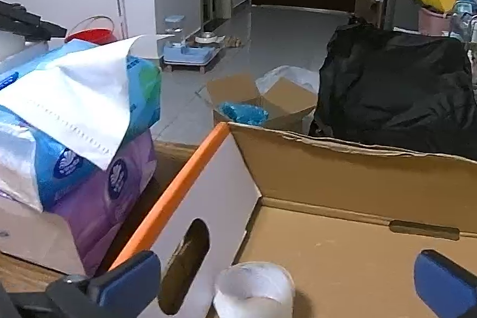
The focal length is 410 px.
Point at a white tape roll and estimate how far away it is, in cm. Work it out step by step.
Pixel: (252, 294)
Endpoints: (214, 299), (292, 305)
Size in pixels = sqrt((292 - 214)^2 + (305 - 299)^2) = 78 px
Actual size: about 4.3 cm
Distance from the camera = focal length * actual size / size in pixels = 410 * 4.3 / 78 = 22.6 cm
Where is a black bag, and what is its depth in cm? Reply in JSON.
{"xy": [392, 88], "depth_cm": 126.8}
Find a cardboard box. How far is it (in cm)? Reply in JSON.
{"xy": [285, 101], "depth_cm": 170.4}
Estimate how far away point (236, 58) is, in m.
2.83
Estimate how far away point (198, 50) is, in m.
2.58
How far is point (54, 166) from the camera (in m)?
0.20
